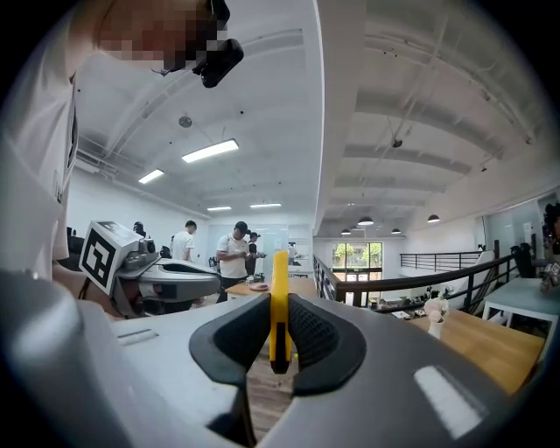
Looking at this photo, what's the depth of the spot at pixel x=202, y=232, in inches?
247.2 inches.

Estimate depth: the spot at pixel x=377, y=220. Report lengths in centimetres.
627.0 centimetres.

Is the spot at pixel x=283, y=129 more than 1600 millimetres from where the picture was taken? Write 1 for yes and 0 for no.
1

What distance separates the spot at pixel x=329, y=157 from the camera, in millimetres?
1225 millimetres.

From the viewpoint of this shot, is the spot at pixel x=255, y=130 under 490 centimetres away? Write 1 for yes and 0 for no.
1

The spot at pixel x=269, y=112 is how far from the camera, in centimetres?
208.6 centimetres.

